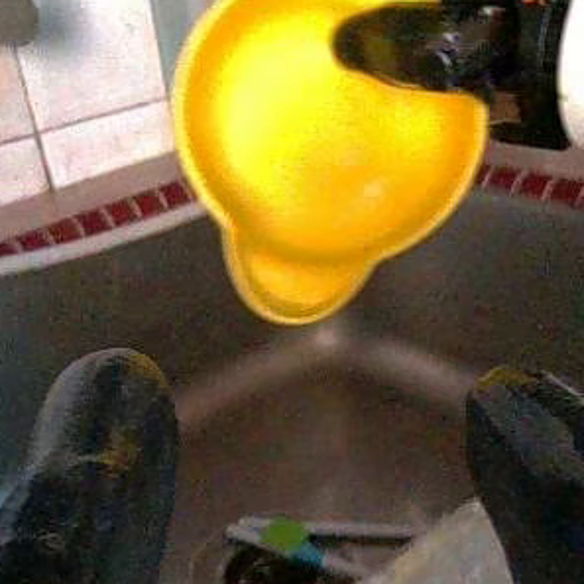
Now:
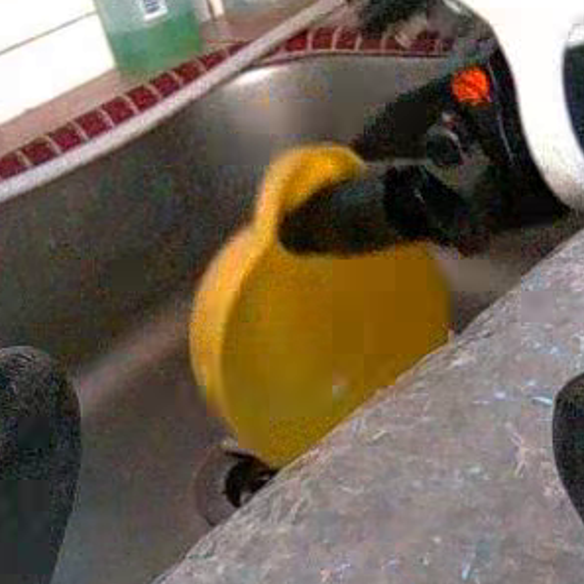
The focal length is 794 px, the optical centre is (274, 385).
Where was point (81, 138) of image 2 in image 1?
[135, 215]
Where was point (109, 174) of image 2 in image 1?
[156, 252]
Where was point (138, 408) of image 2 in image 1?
hidden
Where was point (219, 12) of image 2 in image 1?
hidden
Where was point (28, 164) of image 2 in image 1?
[82, 232]
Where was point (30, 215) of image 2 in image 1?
[76, 281]
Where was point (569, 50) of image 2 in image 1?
moved
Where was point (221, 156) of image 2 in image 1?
hidden
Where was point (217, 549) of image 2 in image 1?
out of view
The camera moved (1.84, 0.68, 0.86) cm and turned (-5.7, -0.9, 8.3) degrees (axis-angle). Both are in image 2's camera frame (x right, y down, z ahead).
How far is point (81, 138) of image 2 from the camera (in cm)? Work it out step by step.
Same point in image 1: (135, 215)
Lens distortion: small
With the camera's turn undone = (135, 215) rotated by (5.7, 0.9, -8.3) degrees = (115, 153)
Parallax in x = 115 - 81 = 34 px
Pixels from centre = 115 - 274 = -159 px
Depth = (focal length · move right - pixels from centre · move ahead) / parallax = (794 · 1.84 - (-159) · 0.86) / 34 = (1460.96 - (-136.74)) / 34 = 1597.7 / 34 = 47.0 cm
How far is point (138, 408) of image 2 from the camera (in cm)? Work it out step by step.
Same point in image 1: hidden, so can't triangulate
Estimated depth ≈ 49.2 cm
